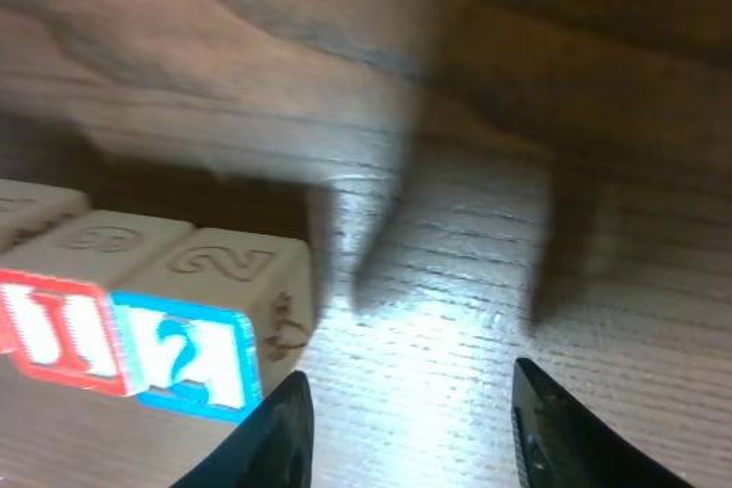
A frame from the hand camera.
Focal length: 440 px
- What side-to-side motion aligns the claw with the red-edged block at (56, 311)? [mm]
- left 69 mm
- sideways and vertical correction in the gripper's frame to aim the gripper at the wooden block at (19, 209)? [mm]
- left 87 mm, then up 36 mm
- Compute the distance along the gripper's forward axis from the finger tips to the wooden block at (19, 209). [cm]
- roughly 2 cm
